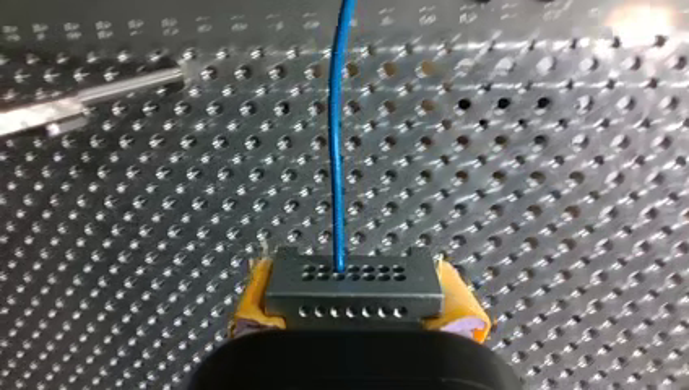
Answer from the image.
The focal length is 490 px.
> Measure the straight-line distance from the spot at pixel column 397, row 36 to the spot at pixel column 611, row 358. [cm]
23.3
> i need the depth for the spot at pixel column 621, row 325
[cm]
29.5
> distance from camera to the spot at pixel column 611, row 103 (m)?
0.249
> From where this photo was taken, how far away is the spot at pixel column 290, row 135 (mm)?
283
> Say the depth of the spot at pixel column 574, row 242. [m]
0.280
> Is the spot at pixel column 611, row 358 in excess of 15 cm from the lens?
Yep
